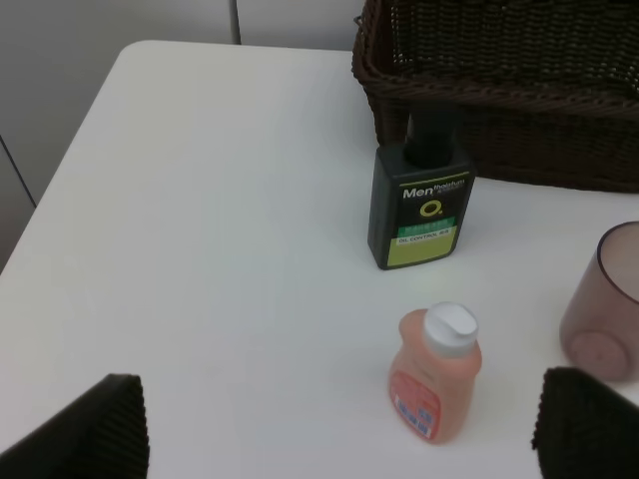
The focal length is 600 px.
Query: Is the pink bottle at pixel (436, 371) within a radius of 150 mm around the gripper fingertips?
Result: No.
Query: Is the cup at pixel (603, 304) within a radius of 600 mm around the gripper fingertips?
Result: Yes.
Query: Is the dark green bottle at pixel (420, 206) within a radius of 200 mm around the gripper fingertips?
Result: No.
